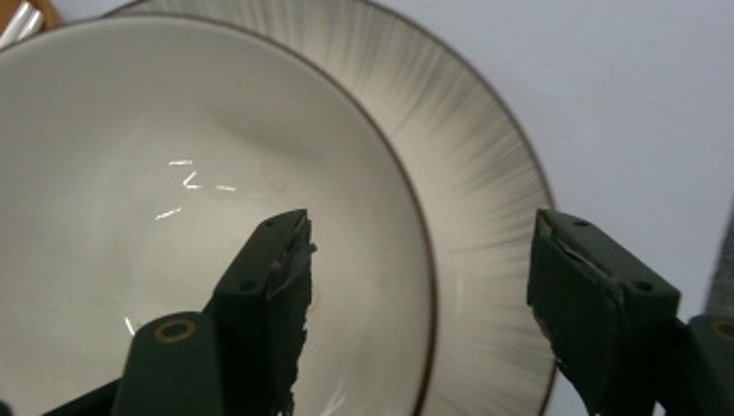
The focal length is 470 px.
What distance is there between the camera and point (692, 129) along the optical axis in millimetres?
167

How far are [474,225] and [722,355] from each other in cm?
9.1

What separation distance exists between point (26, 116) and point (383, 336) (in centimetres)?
11.1

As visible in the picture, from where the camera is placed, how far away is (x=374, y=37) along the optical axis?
149 millimetres

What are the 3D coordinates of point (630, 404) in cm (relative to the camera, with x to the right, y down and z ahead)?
(4.1, 3.1, 7.0)

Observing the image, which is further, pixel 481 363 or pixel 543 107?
pixel 543 107

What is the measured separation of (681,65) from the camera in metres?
0.171

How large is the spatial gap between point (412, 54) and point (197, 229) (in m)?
0.091

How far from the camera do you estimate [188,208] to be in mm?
159

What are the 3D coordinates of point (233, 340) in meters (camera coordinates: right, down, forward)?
(-0.020, 0.020, 0.071)

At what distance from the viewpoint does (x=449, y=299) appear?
0.483ft

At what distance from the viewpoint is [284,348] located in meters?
0.077

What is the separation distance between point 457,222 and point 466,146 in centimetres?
2.5

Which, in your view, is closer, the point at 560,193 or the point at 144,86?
the point at 144,86

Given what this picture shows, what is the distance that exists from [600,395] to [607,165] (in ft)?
0.380

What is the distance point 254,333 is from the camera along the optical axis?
0.232 ft

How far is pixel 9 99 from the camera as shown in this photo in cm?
10.4

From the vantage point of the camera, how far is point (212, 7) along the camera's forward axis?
0.488 ft

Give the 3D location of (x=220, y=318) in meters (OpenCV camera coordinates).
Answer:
(-0.022, 0.017, 0.070)

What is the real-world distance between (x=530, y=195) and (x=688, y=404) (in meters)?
0.080

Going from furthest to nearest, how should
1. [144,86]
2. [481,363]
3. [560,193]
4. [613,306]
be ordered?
[560,193] > [481,363] > [144,86] > [613,306]

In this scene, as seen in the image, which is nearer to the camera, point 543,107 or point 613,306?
point 613,306

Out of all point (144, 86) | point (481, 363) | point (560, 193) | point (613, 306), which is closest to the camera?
point (613, 306)
